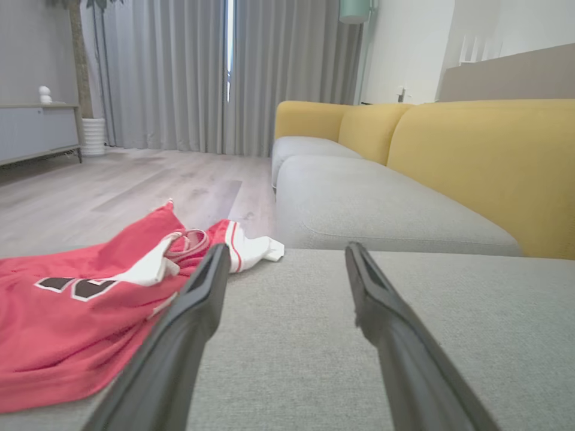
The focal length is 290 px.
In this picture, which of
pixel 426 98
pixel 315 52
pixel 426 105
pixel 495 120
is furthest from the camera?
pixel 315 52

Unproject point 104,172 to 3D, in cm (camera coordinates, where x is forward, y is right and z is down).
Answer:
(234.2, -147.3, -35.0)

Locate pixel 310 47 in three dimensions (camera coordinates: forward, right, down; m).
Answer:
(3.361, 0.260, -1.895)

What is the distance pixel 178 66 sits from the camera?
333.4 centimetres

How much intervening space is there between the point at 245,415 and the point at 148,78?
3.906m

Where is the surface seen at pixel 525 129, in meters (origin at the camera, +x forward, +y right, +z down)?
(0.778, 0.638, -0.231)

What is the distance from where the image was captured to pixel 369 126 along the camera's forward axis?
195.8 cm

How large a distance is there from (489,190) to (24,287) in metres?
1.057

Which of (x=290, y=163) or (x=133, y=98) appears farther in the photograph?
(x=133, y=98)

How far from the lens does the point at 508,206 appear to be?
2.598ft

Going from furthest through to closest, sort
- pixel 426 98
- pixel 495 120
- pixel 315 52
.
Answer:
pixel 315 52, pixel 426 98, pixel 495 120

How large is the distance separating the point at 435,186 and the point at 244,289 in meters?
1.062

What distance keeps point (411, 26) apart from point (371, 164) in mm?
1426

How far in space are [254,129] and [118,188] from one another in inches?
78.95

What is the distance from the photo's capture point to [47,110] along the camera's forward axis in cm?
210.8

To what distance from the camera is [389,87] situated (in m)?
2.505

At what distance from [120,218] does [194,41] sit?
8.713 feet

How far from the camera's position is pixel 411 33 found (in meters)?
2.153

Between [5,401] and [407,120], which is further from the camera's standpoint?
[407,120]

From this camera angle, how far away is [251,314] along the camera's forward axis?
0.288 metres

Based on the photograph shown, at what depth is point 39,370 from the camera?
188 millimetres

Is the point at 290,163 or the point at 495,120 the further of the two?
the point at 290,163

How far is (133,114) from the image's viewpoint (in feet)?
11.278
